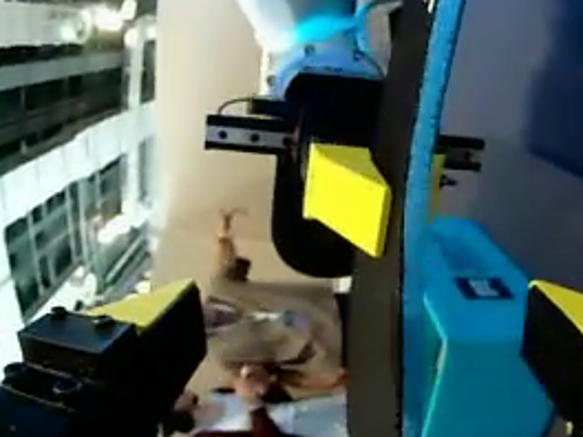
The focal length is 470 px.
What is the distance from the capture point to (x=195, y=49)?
2283 mm

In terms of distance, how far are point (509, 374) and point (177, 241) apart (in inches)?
101.97

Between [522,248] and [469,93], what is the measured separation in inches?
13.29

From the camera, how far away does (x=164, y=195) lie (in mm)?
2754

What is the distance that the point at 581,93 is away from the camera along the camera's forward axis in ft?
1.287

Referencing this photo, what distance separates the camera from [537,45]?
0.487 m

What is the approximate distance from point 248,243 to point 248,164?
0.490 meters

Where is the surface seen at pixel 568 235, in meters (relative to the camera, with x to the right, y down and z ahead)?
(0.276, 0.029, 0.416)

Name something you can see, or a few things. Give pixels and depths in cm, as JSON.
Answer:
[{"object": "insole", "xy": [403, 235], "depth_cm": 10.3}]

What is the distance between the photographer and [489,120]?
2.139 feet

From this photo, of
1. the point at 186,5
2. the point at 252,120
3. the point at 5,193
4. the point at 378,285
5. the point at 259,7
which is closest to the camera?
the point at 378,285

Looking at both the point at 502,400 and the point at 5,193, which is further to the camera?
the point at 5,193

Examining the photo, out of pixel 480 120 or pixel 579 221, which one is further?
pixel 480 120

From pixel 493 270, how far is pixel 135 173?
6907 millimetres

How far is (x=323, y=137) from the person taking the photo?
0.204m

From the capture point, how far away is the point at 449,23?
85 millimetres

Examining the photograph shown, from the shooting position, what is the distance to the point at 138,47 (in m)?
6.272

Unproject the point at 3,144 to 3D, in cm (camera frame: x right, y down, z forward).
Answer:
(-327.9, -61.9, 452.0)
